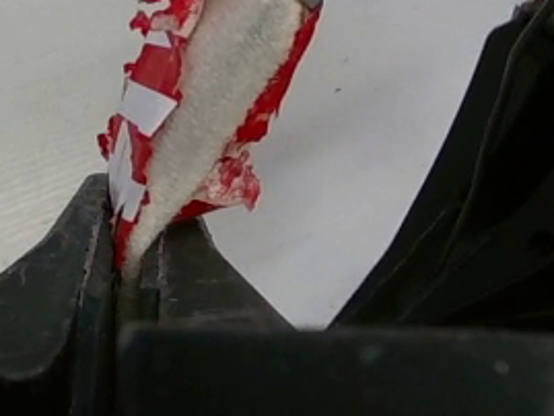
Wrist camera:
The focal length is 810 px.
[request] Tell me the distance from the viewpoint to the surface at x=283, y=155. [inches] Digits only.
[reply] 19.1
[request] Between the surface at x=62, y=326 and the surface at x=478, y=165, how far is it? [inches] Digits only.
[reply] 7.2
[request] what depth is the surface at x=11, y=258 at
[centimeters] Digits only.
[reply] 40.5
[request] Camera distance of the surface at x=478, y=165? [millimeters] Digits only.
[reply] 244
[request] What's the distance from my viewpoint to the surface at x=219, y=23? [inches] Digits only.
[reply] 3.8
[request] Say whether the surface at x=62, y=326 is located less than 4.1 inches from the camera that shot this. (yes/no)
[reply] Yes.
